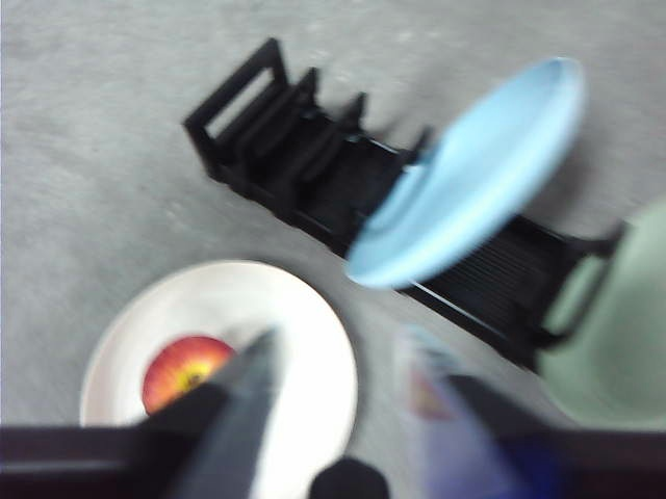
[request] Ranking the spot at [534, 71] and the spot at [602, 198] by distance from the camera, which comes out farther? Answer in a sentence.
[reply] In this photo, of the spot at [534, 71] and the spot at [602, 198], the more distant one is the spot at [602, 198].
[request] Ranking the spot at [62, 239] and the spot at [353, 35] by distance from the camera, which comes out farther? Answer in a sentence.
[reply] In this photo, of the spot at [62, 239] and the spot at [353, 35], the more distant one is the spot at [353, 35].
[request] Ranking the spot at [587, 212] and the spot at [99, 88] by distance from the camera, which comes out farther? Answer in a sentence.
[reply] In this photo, of the spot at [587, 212] and the spot at [99, 88], the more distant one is the spot at [99, 88].
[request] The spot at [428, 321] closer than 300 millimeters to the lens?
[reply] no
